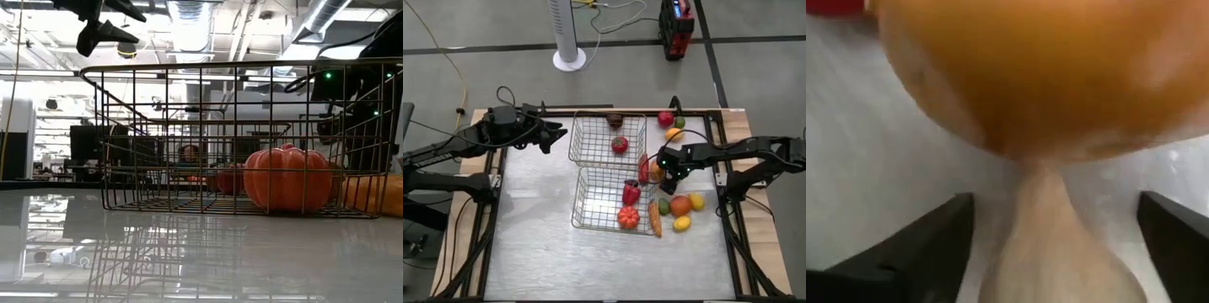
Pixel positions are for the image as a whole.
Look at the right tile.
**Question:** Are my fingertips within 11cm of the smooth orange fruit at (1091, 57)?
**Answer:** yep

